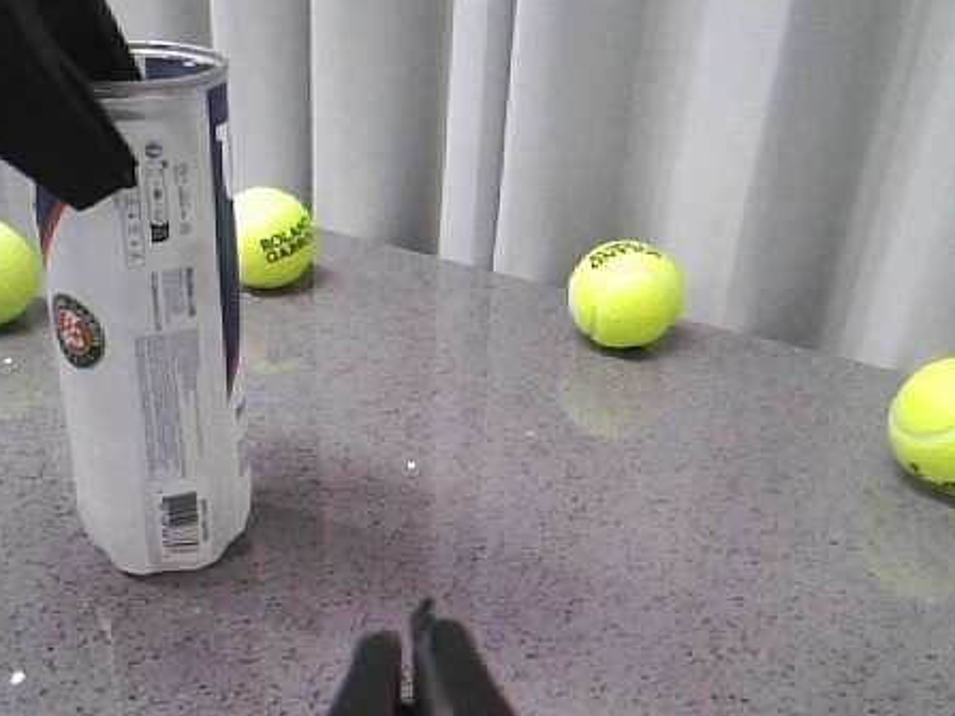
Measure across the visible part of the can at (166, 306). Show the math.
Real size ≈ 7.0 cm
Opposite edges: (49, 314), (237, 302)
Apparent size = sqrt((237 - 49)^2 + (314 - 302)^2) = 188 px
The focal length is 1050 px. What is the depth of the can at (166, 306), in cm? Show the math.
Distance from the camera = focal length * real size / apparent size = 1050 * 7.0 / 188 = 39.1 cm
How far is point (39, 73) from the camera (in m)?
0.291
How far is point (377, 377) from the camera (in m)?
0.617
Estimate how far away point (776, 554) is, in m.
0.481
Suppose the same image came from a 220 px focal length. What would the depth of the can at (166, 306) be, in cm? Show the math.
Distance from the camera = focal length * real size / apparent size = 220 * 7.0 / 188 = 8.2 cm
